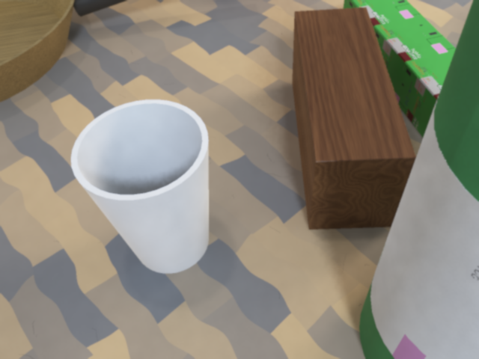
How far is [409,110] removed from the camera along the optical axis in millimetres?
348

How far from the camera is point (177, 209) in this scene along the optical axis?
0.222 meters

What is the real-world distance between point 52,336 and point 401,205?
20.8cm

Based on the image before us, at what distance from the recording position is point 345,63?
0.962 feet

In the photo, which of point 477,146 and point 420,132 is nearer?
point 477,146

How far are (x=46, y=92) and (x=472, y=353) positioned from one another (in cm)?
38.1

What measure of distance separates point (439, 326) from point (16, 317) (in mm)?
234

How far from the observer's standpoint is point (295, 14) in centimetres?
33.4

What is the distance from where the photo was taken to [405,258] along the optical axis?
164mm

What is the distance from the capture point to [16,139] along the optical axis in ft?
1.203

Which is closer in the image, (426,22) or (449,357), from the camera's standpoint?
(449,357)

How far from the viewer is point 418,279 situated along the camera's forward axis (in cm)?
15.7

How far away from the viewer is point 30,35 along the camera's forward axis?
0.456 meters

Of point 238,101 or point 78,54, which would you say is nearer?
point 238,101

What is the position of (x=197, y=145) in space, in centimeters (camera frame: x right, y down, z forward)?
(-2.3, -1.9, 24.6)

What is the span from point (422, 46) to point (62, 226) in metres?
0.297

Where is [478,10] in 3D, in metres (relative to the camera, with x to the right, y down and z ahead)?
(0.055, -0.039, 0.103)
